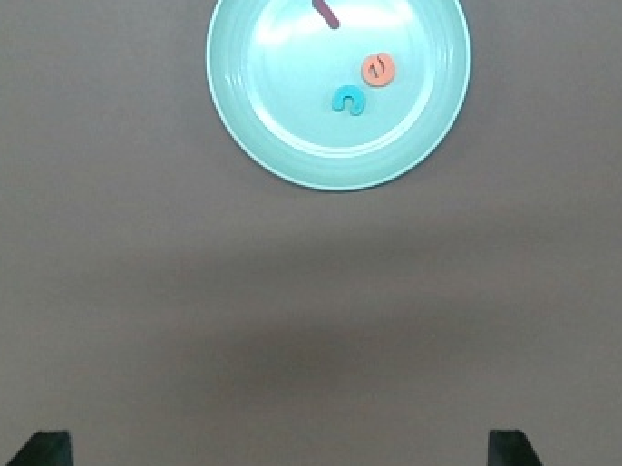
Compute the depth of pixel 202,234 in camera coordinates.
Close to 56.8 centimeters.
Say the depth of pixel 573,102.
About 54.5 centimeters from the camera.
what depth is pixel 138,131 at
The depth is 55.4 centimeters.
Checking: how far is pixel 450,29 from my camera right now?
51.9 centimeters or so.
